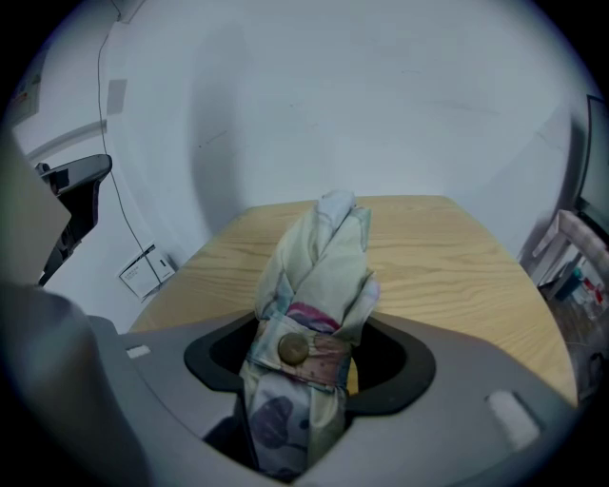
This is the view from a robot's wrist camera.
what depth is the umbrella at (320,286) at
about 6.7 centimetres
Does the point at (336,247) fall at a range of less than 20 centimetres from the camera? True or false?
true
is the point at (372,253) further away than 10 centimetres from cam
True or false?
true
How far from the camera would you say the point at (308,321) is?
about 6.1 centimetres
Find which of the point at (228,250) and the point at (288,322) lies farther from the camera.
the point at (228,250)
